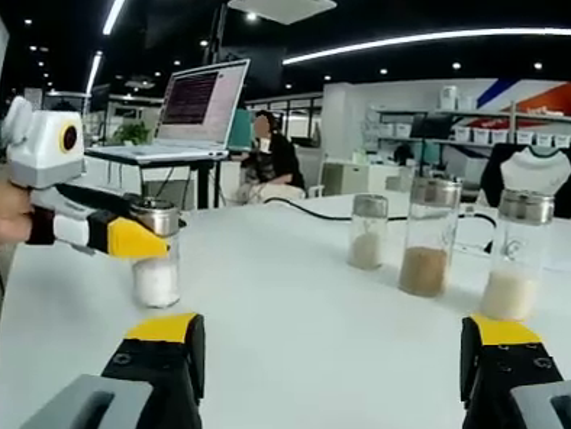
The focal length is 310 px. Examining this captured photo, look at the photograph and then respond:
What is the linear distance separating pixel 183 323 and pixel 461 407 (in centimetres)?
17.2

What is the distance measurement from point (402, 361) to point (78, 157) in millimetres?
323

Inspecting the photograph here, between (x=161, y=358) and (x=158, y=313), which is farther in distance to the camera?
(x=158, y=313)

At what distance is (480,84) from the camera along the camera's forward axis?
12.323 feet

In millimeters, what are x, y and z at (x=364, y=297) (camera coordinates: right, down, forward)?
(83, 92, 319)

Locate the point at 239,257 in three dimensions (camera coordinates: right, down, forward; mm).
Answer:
(-65, 60, 426)

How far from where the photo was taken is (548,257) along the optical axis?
423mm

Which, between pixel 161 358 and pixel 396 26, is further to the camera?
pixel 396 26

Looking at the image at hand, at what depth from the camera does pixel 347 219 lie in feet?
2.40

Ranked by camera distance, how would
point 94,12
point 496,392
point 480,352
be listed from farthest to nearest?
1. point 94,12
2. point 480,352
3. point 496,392

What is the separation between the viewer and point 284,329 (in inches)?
9.97

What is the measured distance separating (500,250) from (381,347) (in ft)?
0.49

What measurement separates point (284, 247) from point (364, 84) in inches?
193.19

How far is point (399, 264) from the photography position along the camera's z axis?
1.401 ft

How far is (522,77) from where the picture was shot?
3.31m

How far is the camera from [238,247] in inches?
18.42

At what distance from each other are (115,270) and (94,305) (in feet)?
0.29

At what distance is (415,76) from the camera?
427.6cm

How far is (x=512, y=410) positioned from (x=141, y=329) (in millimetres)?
114

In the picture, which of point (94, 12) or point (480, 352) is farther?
point (94, 12)

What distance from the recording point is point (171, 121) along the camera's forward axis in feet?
2.63

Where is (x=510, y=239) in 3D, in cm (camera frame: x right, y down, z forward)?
(21.1, 3.0, 23.4)

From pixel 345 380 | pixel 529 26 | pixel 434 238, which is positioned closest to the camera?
pixel 345 380
